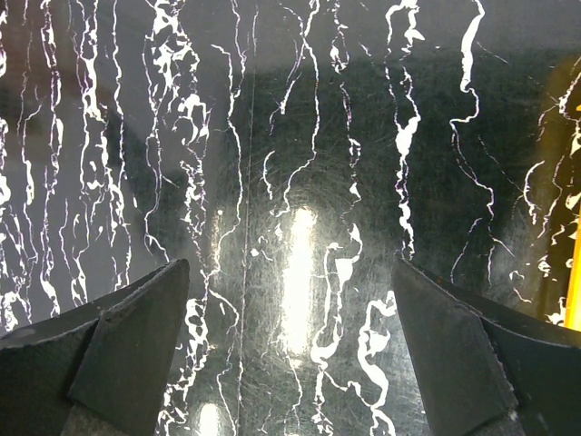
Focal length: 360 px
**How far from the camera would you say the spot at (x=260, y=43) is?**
Close to 29.1 cm.

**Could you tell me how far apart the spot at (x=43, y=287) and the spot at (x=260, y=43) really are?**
About 38.5 cm apart.

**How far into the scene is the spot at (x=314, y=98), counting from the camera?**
Depth: 27.8 cm.

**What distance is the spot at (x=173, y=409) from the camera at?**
The depth is 36.5 cm.

